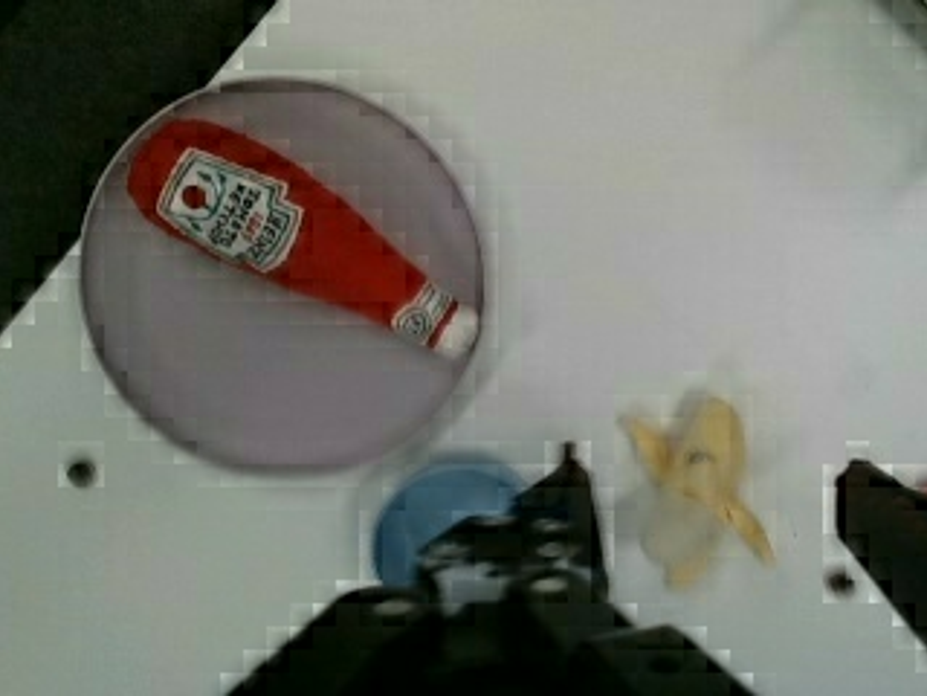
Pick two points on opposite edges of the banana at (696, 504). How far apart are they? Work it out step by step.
True size ≈ 10.1 cm
Opposite edges: (675, 411), (711, 566)
Size in pixels = √((711 − 675)² + (566 − 411)²) = 159 px
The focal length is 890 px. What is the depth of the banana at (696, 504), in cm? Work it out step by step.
Distance from the camera = focal length × true size ÷ size in pixels = 890 × 10.1 ÷ 159 = 56.5 cm
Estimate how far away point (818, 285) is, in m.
0.578
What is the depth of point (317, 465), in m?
0.551
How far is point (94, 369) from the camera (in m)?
0.554
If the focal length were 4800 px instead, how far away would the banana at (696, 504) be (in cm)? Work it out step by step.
Distance from the camera = focal length × true size ÷ size in pixels = 4800 × 10.1 ÷ 159 = 304.9 cm
